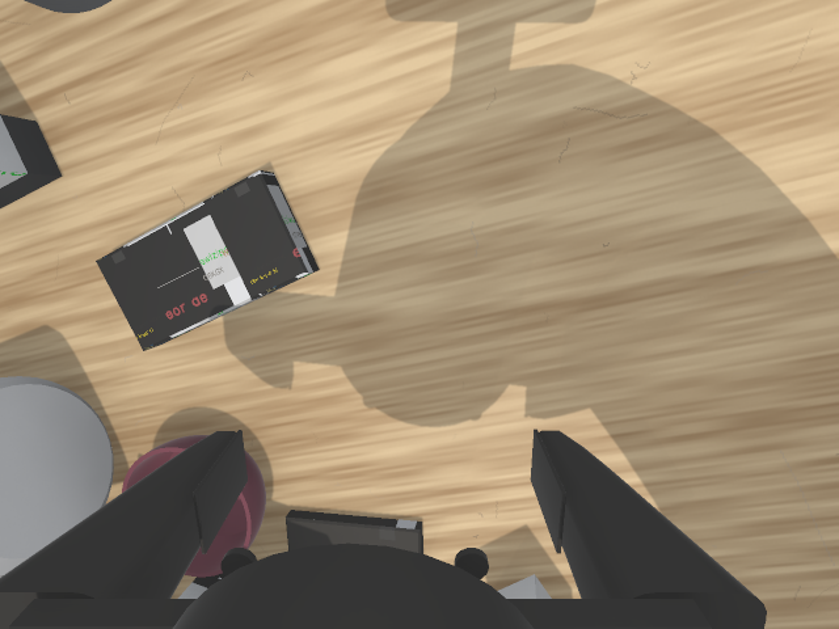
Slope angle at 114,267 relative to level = 0°
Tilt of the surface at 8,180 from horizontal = 90°
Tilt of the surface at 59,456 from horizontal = 90°
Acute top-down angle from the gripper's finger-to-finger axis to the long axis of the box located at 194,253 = 24°
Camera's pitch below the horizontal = 74°
